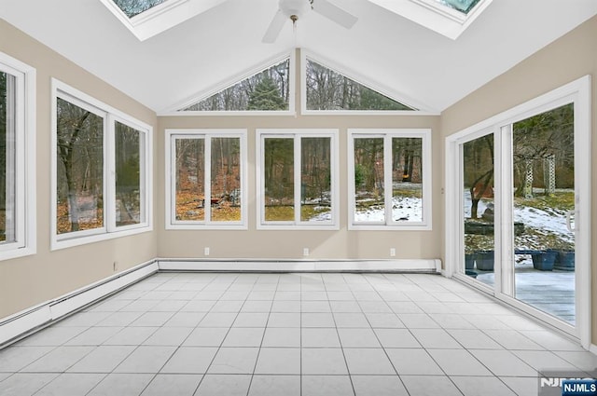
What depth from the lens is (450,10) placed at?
345 cm

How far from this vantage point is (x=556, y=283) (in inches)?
123

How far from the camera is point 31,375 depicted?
7.61ft

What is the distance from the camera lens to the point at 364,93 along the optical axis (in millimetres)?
5582

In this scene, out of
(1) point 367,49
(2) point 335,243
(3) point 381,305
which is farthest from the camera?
(2) point 335,243

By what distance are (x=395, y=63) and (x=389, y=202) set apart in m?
2.16

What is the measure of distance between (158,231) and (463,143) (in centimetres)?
499

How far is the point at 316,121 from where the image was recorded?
5578 mm

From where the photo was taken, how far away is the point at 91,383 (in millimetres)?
2213

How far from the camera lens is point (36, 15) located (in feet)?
9.20

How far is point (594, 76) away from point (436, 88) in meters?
2.30

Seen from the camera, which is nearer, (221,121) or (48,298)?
(48,298)

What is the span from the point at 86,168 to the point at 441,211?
506 centimetres

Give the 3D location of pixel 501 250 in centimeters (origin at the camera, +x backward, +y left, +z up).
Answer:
(-387, -233, -60)

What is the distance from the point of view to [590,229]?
261 cm

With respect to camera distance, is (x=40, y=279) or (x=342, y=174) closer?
(x=40, y=279)

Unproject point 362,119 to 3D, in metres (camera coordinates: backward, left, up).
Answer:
(-5.56, -1.06, 1.30)

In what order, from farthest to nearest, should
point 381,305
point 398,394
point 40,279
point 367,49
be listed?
1. point 367,49
2. point 381,305
3. point 40,279
4. point 398,394

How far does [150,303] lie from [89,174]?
1.68 meters

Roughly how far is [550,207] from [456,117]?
7.11 ft

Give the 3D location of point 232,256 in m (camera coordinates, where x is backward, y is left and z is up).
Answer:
(-5.57, 1.09, -0.97)

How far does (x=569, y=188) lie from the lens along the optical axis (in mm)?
2926

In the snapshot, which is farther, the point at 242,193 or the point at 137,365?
the point at 242,193
